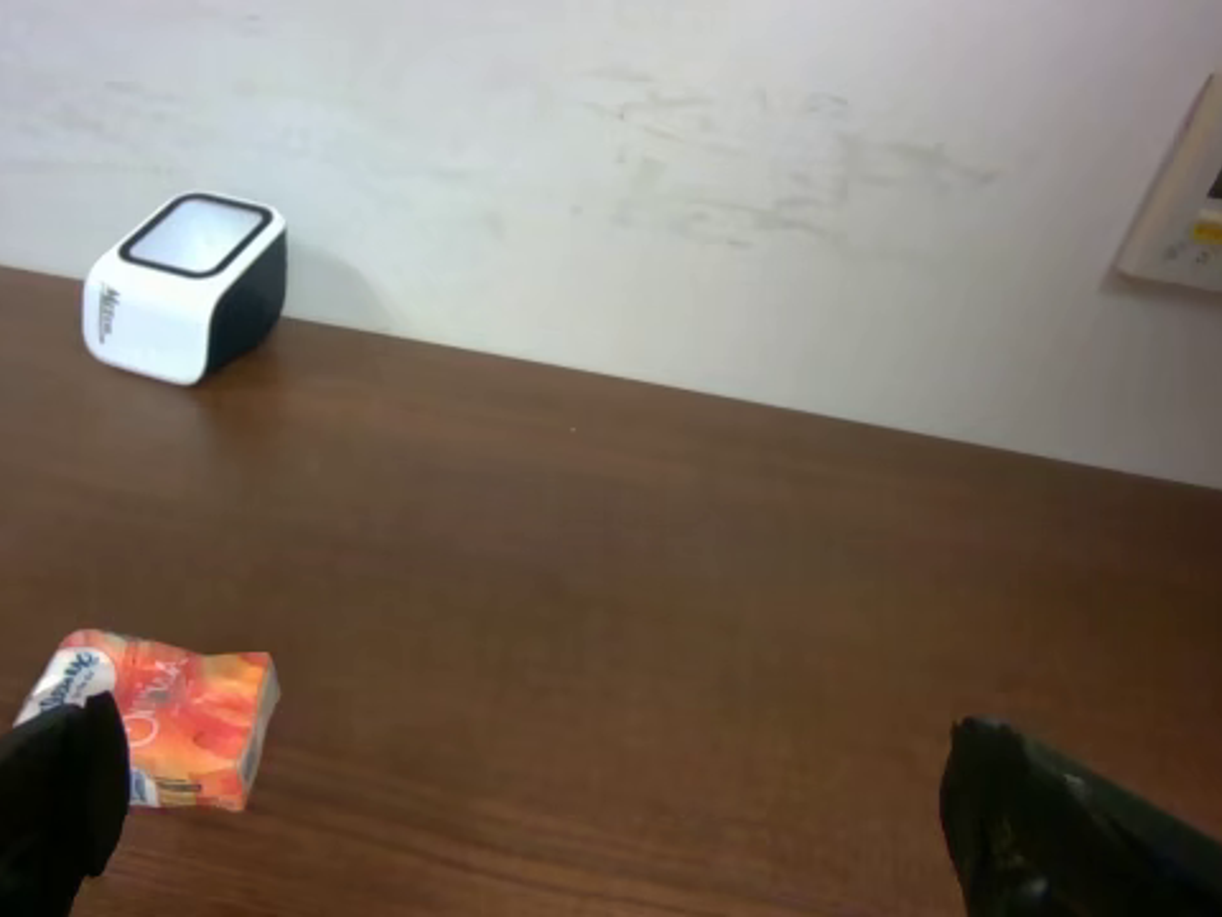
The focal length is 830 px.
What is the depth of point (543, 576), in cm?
40.2
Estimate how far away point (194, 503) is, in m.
0.415
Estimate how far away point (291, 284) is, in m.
0.630
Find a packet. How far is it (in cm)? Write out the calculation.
Position in the image: (197, 699)
Edge pixels: (133, 804), (155, 642)
Apparent size = √((155 − 133)² + (804 − 642)²) = 163 px
True size ≈ 5.4 cm
Distance = focal length × true size ÷ apparent size = 830 × 5.4 ÷ 163 = 27.5 cm
